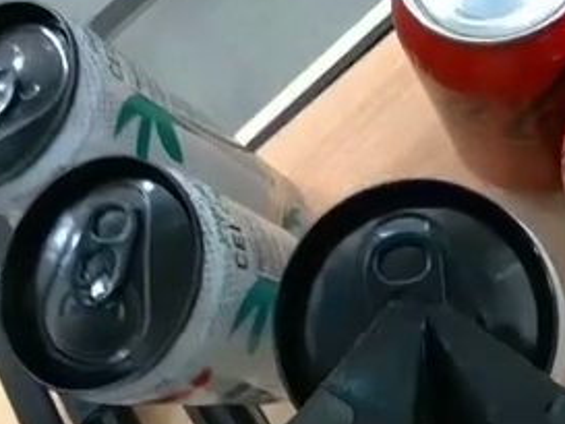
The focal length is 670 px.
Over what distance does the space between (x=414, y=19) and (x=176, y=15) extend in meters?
1.463

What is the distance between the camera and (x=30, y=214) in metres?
0.162

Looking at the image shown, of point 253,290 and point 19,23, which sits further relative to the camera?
point 19,23

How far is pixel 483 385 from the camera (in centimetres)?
7.3

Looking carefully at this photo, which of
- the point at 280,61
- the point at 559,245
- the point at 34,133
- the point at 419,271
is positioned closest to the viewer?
the point at 419,271

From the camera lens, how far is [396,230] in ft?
0.407

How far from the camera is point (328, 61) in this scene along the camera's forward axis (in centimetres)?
35.8

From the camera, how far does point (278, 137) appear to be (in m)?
0.322

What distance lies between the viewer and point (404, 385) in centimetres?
7.4

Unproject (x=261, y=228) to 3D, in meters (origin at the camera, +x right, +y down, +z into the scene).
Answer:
(-0.005, 0.004, 0.175)

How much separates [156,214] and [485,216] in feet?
0.236

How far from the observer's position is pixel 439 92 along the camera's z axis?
19.0 cm

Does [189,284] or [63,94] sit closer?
[189,284]

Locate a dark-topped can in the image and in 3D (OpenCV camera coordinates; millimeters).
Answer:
[489,253], at (38, 8, 120)

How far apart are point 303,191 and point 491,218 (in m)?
0.191

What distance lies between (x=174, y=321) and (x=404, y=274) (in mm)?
51

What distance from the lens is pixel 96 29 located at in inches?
64.76

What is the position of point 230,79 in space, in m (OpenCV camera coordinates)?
(-0.106, -0.281, 1.448)
